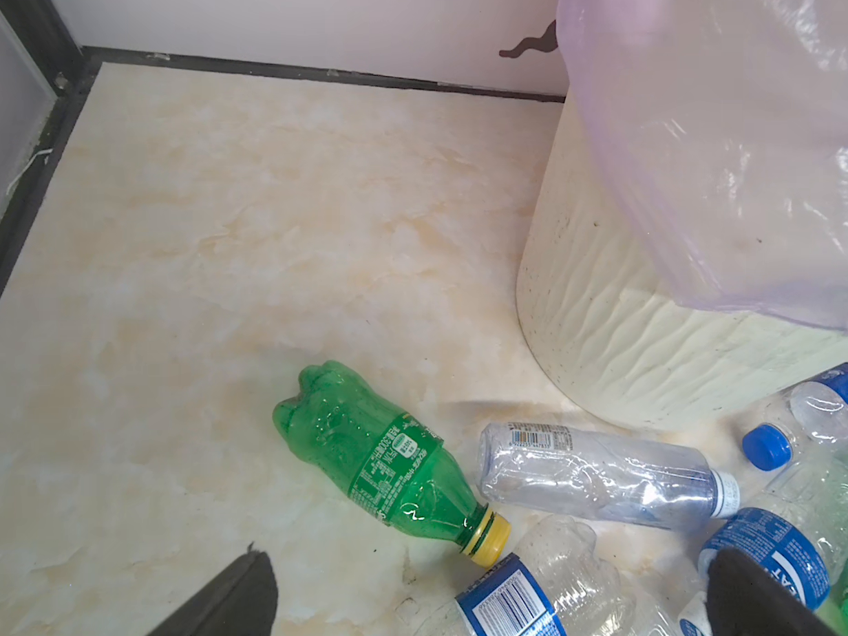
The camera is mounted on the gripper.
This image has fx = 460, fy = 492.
Q1. If you push the blue-capped bottle at column 834, row 409 sideways from its right side, as seen from the camera, does it move away from the gripper or toward the gripper?
A1. Toward the gripper.

Q2. Would cropping away the right half of the photo leave the blue-capped bottle at column 834, row 409 in it?
A2. No.

